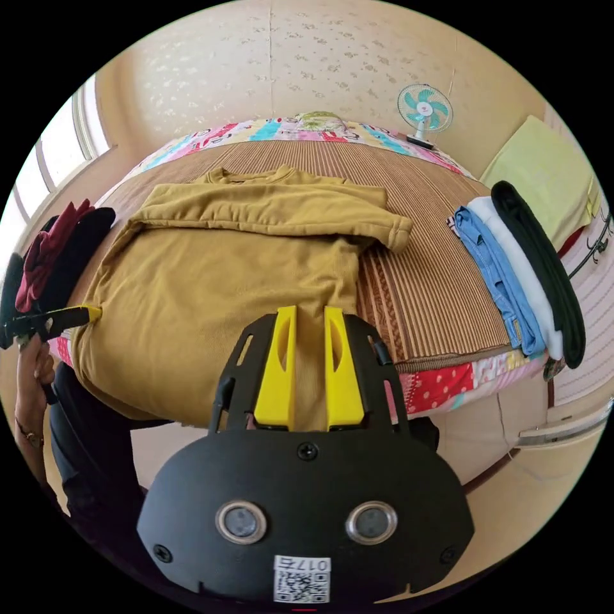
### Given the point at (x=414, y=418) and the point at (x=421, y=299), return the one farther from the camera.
the point at (x=421, y=299)

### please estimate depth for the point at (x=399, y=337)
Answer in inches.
8.9 inches

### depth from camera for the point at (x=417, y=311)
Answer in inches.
9.7 inches

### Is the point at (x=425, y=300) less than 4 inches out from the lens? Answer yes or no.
no

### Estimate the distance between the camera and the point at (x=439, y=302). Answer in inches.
10.2 inches

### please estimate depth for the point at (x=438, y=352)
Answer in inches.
8.6 inches

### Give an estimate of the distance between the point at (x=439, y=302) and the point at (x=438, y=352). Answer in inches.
3.7 inches

